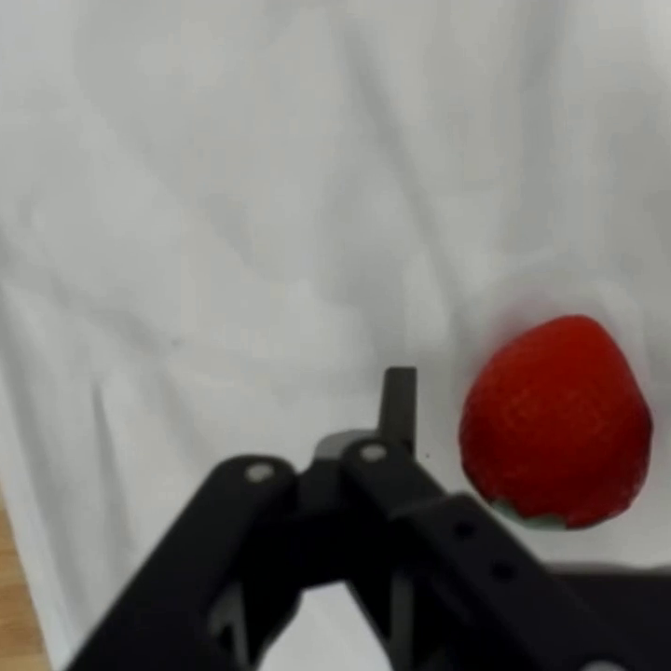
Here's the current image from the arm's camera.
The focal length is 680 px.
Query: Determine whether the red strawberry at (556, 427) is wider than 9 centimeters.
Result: nope
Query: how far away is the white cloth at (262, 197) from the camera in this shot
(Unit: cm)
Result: 17.2 centimeters
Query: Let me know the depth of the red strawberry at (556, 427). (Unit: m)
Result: 0.147 meters
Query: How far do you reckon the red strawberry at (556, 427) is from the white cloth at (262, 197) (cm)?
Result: 9.2 centimeters
